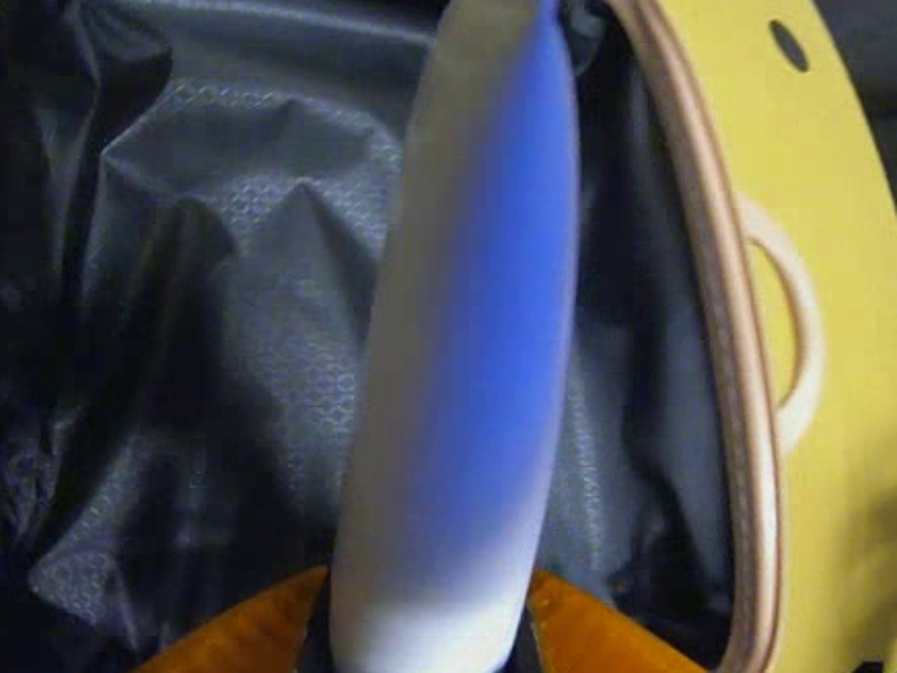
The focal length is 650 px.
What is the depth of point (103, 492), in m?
0.142
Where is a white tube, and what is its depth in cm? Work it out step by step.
Pixel: (468, 338)
Edges: (373, 308), (568, 338)
Span in pixels = sqrt((568 - 373)^2 + (338 - 308)^2) = 197 px
True span: about 2.8 cm
Distance = focal length * true span / span in pixels = 650 * 2.8 / 197 = 9.2 cm
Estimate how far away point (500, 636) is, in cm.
9.7
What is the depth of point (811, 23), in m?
0.493
